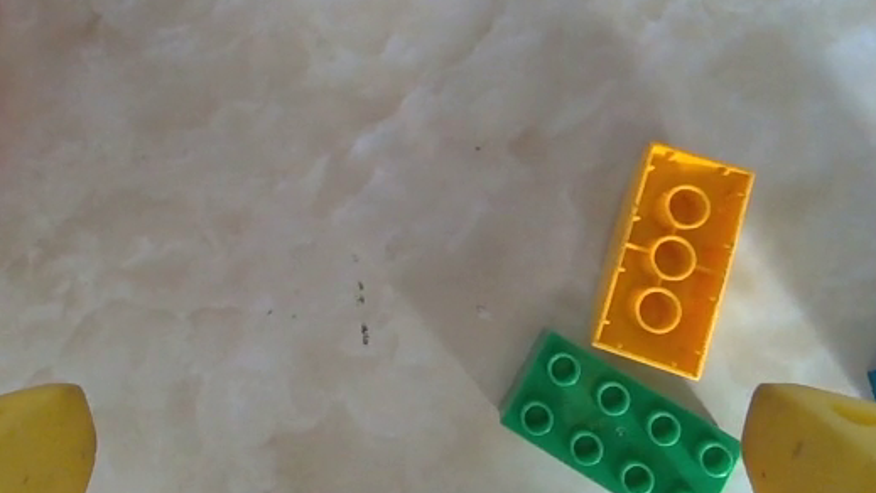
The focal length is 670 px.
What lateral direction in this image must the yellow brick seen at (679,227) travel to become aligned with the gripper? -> left
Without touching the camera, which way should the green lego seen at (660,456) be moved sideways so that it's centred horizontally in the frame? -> left
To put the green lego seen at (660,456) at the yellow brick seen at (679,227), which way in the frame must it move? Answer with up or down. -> up
